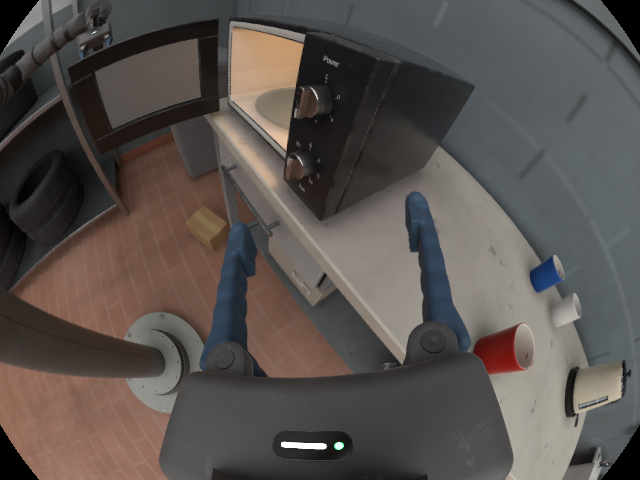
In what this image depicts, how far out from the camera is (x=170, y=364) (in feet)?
2.410

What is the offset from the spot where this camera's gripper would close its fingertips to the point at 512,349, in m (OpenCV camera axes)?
(0.280, 0.176, 0.037)

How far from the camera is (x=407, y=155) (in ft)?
1.201

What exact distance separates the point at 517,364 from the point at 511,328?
0.063 m

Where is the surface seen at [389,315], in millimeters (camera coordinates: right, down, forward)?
(104, 113, 310)

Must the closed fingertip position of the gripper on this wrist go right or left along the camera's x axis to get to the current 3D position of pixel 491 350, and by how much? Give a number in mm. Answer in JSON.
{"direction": "right", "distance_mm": 273}

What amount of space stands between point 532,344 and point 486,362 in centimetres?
9.4

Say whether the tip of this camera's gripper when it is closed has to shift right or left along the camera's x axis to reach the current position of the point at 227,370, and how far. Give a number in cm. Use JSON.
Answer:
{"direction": "left", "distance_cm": 3.9}

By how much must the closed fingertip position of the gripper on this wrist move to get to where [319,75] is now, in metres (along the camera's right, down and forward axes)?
(-0.006, -0.168, 0.024)

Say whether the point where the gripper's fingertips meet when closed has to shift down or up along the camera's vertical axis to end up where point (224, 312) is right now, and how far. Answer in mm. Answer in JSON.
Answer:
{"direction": "down", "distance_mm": 49}

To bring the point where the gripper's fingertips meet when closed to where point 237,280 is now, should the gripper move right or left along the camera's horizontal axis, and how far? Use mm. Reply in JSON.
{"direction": "left", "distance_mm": 55}

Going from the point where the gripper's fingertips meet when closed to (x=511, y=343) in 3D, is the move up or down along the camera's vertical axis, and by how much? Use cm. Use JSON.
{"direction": "down", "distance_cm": 16.9}

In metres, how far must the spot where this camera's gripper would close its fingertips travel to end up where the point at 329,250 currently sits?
0.174

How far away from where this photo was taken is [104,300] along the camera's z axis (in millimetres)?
865

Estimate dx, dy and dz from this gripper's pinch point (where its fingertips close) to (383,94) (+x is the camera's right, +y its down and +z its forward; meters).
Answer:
(0.060, -0.137, 0.014)

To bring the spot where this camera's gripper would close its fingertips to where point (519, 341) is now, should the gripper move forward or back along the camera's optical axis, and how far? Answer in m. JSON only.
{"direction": "forward", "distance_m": 0.075}

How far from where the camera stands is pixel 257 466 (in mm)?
32

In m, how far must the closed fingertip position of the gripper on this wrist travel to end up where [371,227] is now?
0.230

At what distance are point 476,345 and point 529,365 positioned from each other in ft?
0.369

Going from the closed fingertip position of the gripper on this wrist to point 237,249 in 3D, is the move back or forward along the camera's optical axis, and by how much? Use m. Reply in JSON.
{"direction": "back", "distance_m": 0.032}
